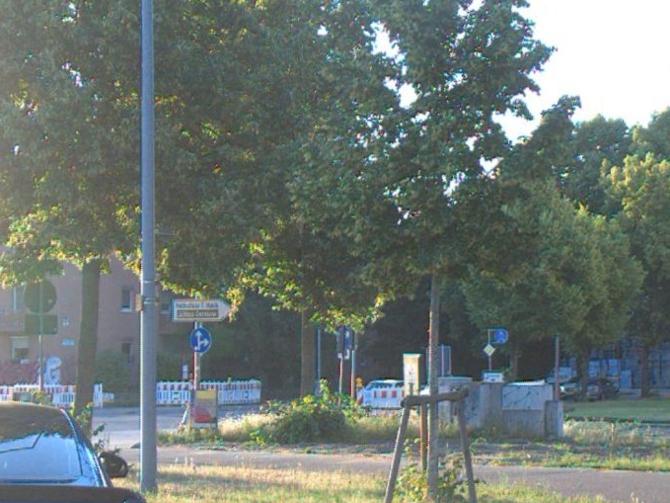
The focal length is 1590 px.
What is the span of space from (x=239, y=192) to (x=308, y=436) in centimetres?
1373

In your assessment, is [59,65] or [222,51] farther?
[222,51]

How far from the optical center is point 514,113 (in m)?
16.5

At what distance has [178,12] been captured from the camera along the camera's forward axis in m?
21.7

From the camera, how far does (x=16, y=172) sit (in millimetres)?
21550

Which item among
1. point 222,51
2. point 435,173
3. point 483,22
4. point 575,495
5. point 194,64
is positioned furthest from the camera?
point 222,51

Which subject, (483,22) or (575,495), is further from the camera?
(575,495)

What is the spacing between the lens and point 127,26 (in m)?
21.0

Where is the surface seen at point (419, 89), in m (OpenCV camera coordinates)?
(0.82, -1.50, 15.66)

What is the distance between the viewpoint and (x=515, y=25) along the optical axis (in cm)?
1634

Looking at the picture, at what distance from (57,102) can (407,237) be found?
670cm

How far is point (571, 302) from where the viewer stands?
2802 inches

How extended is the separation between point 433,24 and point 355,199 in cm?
183

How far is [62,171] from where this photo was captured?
69.7ft

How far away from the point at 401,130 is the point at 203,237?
6.26 meters

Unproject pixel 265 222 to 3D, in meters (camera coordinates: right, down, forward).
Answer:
(-0.95, -0.38, 22.12)

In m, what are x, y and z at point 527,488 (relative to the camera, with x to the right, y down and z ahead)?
(2.61, 3.06, 21.46)

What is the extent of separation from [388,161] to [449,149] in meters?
0.68

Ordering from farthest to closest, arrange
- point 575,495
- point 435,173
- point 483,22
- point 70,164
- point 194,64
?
point 194,64
point 70,164
point 575,495
point 483,22
point 435,173

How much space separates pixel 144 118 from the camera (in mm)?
22455

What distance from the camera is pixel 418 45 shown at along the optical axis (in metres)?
15.4

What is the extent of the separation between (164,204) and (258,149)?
1.70 meters

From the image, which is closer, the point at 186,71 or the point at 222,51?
the point at 186,71
